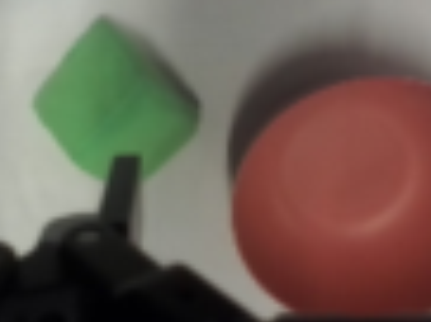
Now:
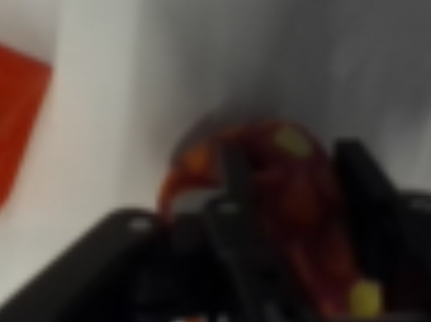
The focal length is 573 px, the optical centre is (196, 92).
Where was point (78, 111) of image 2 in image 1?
out of view
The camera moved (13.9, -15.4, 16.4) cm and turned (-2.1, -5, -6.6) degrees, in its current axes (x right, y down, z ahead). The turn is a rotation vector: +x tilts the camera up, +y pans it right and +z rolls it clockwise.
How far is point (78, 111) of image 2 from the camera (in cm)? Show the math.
Same point in image 1: out of view, so can't triangulate
Depth ≈ 18.3 cm
